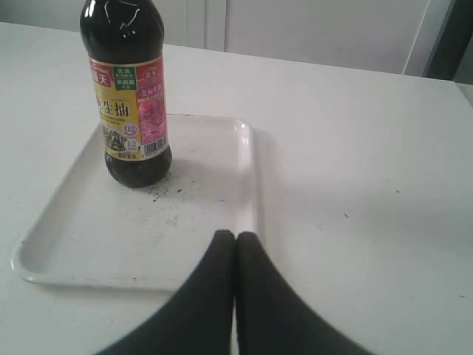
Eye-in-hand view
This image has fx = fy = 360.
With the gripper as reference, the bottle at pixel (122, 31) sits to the left.
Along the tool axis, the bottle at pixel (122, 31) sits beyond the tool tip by 20.3 cm.
